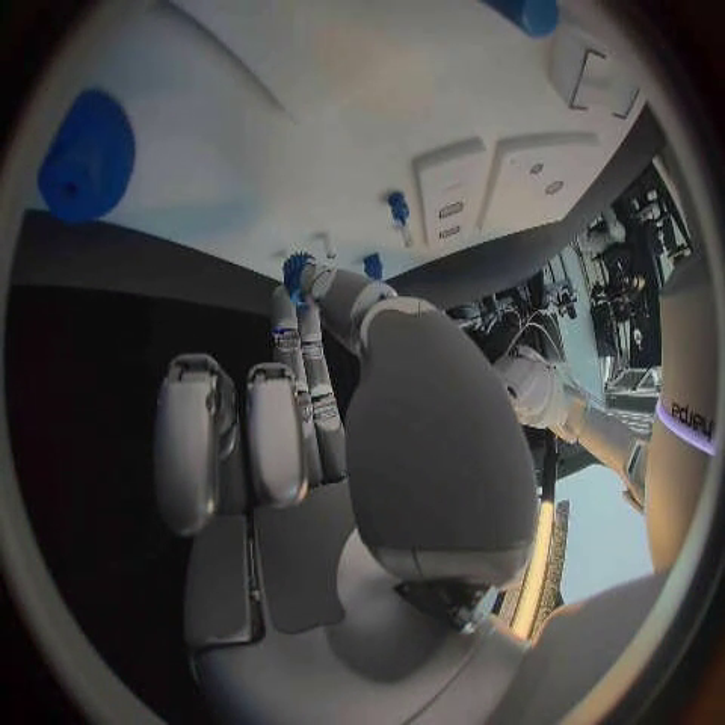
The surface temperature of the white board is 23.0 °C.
Along the viewing direction, how far away is pixel (331, 162)? Measure in mm. 101 millimeters
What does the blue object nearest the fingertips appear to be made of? It appears to be made of plastic.
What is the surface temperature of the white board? 23.0 °C
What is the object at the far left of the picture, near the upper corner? It is a blue, rounded, cylinder-like piece.
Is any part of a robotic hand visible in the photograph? Yes, a robotic hand is visible.
